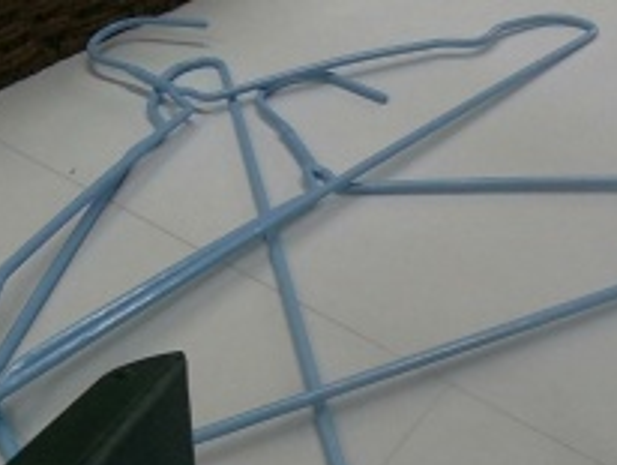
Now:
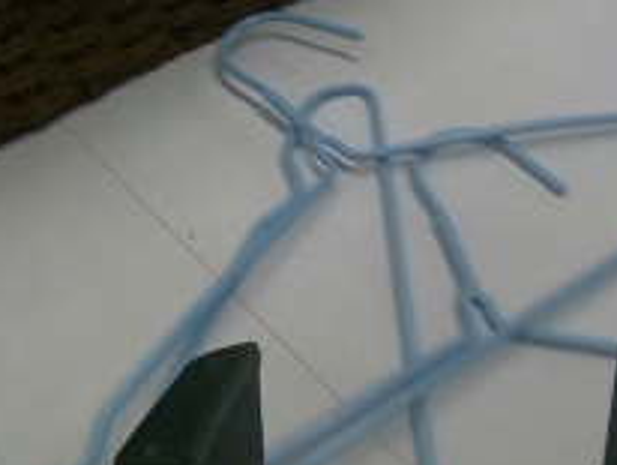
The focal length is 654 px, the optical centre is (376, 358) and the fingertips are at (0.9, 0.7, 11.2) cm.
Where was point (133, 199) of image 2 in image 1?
[21, 157]
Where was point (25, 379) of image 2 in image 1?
out of view
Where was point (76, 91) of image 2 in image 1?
out of view
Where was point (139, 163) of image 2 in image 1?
[25, 133]
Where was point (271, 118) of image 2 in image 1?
[137, 90]
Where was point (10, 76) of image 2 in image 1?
out of view
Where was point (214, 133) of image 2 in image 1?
[89, 107]
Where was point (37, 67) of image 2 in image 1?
out of view
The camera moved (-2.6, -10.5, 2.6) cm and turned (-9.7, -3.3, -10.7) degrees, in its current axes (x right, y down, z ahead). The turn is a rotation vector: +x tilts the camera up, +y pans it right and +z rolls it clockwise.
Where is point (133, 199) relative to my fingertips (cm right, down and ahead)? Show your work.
Same point in image 1: (21, 157)
Lens distortion: small
With the camera's turn undone = (21, 157) rotated by (9.7, 3.3, 10.7) degrees = (98, -28)
Parallax in y = -28 − 199 = -227 px
Pixels from centre = -28 − 358 = -386 px
Depth = (focal length × move down − pixels from centre × move ahead) ÷ parallax = (654 × (-10.5) − (-386) × 2.6) ÷ (-227) = (-6867 − (-1003.6)) ÷ (-227) = -5863.4 ÷ (-227) = 25.8 cm
Right of the camera = (x − centre x) × depth ÷ focal length = (133 − 376) × 25.8 ÷ 654 = -9.6 cm
Down from the camera = (y − centre y) × depth ÷ focal length = (199 − 358) × 25.8 ÷ 654 = -6.3 cm
From the fingertips = (right, down, depth) − fingertips = (-9.6, -6.3, 25.8) − (0.9, 0.7, 11.2) = (-10.5, -7.0, 14.6) cm
Is that point where the fingertips would close? no
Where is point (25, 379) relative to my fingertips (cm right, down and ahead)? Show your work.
Same point in image 1: out of view, so can't triangulate
Estimated depth ≈ 21.4 cm
Right of the camera = (x − centre x) × depth ÷ focal length = (25 − 376) × 21.4 ÷ 654 = -11.5 cm
Down from the camera = (y − centre y) × depth ÷ focal length = (379 − 358) × 21.4 ÷ 654 = 0.7 cm
From the fingertips = (right, down, depth) − fingertips = (-11.5, 0.7, 21.4) − (0.9, 0.7, 11.2) = (-12.4, 0.0, 10.2) cm
Is that point where the fingertips would close? no
